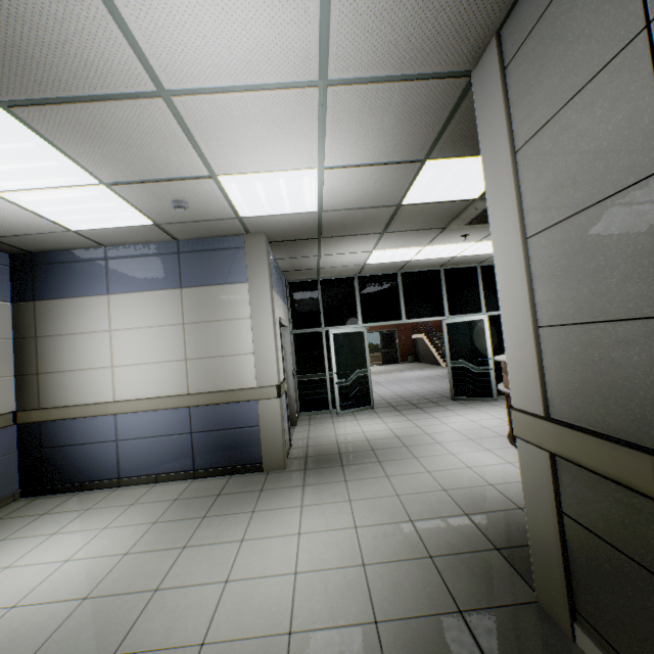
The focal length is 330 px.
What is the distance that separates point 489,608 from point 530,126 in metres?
2.70

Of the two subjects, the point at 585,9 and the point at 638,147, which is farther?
the point at 585,9

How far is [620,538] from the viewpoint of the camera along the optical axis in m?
1.38

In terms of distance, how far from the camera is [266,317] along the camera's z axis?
4.56 m

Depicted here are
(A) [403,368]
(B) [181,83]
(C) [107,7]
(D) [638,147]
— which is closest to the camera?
(D) [638,147]

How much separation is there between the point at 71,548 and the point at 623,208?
461 cm

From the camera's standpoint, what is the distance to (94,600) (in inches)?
90.6

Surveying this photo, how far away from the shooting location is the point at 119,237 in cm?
430

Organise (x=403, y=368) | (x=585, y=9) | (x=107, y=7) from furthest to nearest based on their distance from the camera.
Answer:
(x=403, y=368), (x=107, y=7), (x=585, y=9)

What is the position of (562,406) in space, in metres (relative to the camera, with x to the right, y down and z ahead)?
(1.18, 0.40, 1.64)

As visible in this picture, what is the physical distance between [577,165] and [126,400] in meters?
5.12

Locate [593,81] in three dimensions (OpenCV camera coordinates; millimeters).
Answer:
(1066, -984, 1310)

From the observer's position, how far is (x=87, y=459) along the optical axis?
14.4 ft

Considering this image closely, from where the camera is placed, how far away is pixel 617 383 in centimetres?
133

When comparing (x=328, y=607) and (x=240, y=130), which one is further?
(x=240, y=130)

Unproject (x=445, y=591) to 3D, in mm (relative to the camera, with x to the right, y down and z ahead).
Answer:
(753, 1685, 2086)

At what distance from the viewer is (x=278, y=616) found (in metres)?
2.01

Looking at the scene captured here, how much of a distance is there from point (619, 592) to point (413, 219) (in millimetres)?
4198

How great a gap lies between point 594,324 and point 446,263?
6.72 metres

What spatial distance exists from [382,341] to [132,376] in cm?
1799

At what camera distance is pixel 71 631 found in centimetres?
205

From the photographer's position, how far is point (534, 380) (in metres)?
1.78

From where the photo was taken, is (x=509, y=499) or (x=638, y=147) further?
(x=509, y=499)
